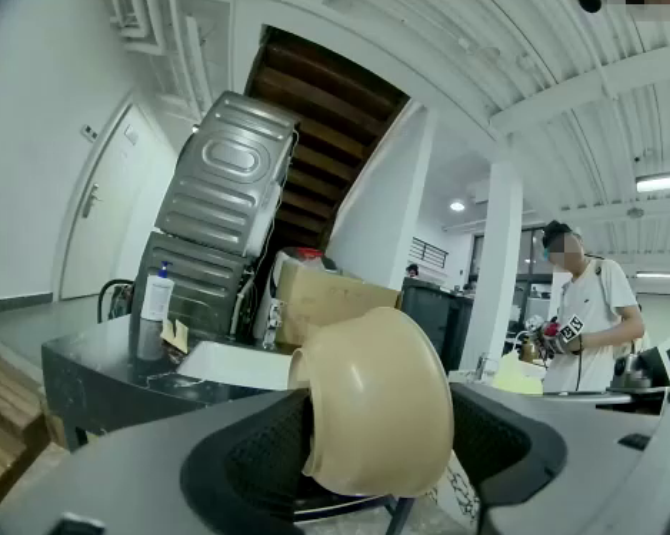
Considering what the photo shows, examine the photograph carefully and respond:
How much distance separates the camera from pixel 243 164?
1064 millimetres

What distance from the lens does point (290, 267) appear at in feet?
3.369

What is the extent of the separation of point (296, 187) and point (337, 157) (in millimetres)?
563

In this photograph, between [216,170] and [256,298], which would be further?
[256,298]

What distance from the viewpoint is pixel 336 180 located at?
2.243 m

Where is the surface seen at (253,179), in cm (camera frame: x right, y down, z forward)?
(-42.7, -45.0, 108.1)

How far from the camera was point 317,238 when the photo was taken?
287.8cm

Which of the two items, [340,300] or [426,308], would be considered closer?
[340,300]

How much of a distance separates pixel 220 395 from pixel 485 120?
2272 mm

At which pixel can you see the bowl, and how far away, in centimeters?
[376,398], 7.2 centimeters

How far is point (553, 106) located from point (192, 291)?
259.8 cm

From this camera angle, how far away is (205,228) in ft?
3.319

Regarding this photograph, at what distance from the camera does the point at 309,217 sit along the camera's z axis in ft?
8.835

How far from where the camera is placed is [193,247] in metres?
0.995

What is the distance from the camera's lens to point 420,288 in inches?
57.05

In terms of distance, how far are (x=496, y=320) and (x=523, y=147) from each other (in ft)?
5.785

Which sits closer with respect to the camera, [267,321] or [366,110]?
[267,321]

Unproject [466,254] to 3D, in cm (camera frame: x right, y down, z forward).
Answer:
(272.5, -29.7, 397.6)
